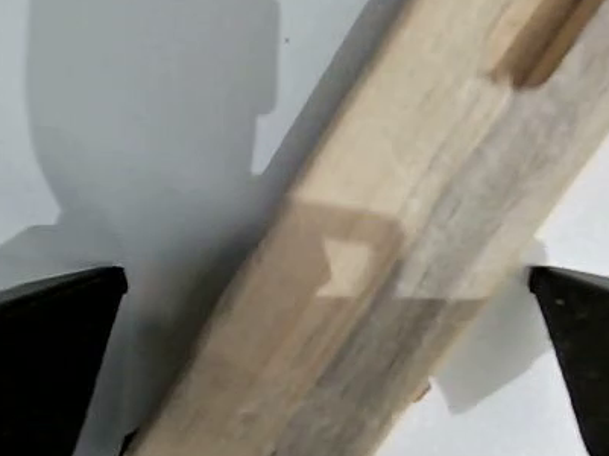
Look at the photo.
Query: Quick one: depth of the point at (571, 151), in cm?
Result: 7.3cm.
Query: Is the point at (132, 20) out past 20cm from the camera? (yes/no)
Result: No.
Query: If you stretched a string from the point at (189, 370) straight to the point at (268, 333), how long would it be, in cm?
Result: 1.6cm.
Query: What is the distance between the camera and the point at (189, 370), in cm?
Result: 8.3cm.
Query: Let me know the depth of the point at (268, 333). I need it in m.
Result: 0.081m.
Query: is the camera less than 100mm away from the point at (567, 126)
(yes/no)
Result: Yes.
